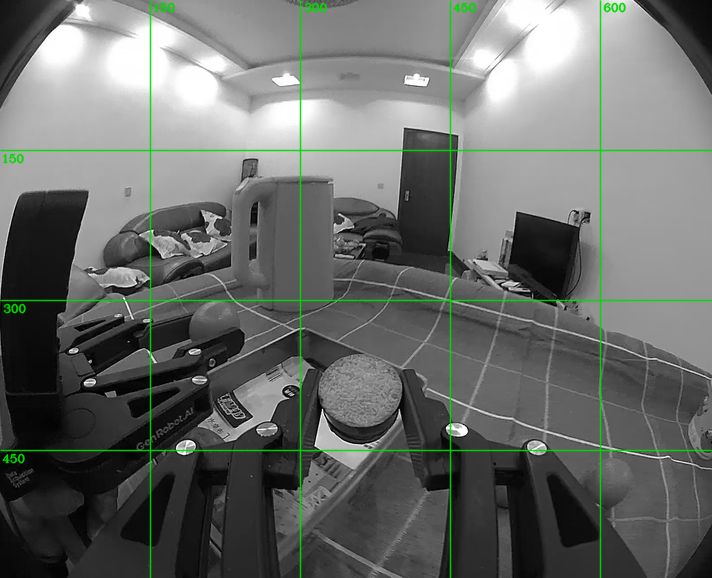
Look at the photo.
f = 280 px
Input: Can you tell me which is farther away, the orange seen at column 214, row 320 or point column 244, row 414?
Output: point column 244, row 414
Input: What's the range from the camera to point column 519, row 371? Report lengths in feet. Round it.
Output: 1 foot
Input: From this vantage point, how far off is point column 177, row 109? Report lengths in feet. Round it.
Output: 7 feet
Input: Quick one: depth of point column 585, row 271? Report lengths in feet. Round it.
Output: 4 feet
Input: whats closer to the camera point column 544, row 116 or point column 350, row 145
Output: point column 544, row 116
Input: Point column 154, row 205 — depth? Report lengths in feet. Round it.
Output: 8 feet
